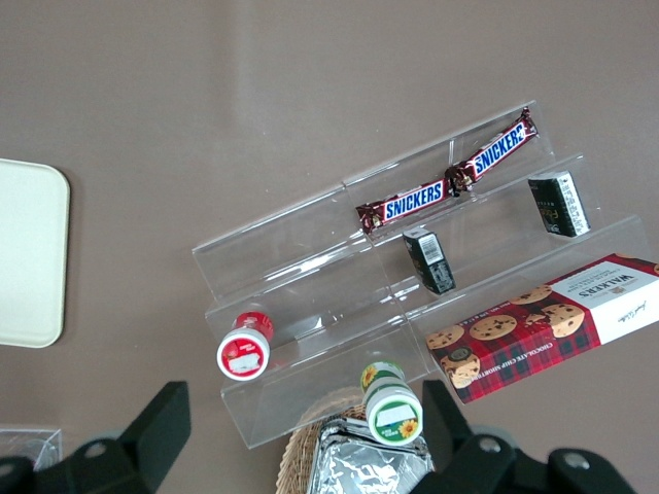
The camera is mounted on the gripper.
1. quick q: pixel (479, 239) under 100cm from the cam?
Yes.
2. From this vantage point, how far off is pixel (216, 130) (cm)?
55.5cm.
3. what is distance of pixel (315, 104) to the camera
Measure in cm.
55.7cm.
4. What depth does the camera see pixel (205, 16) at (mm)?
536mm.
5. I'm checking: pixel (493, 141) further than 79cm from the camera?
No.
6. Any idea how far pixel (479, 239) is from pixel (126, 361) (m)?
0.539m.
